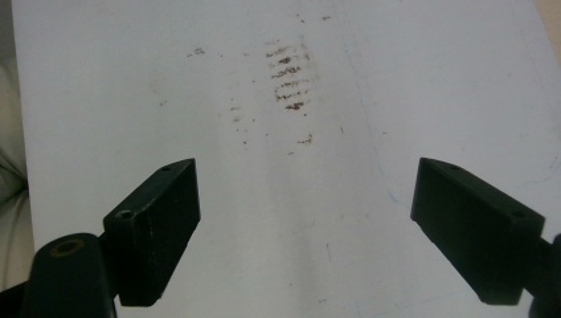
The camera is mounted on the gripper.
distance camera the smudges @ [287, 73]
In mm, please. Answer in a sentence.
The smudges @ [287, 73] has a depth from the camera of 267 millimeters.
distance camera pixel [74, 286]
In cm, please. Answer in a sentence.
From the lens, pixel [74, 286] is about 5.2 centimeters away.
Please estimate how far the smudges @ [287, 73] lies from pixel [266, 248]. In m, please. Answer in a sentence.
Measured point to point, the smudges @ [287, 73] and pixel [266, 248] are 0.157 meters apart.
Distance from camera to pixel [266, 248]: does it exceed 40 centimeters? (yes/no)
no
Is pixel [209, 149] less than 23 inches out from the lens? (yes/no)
yes
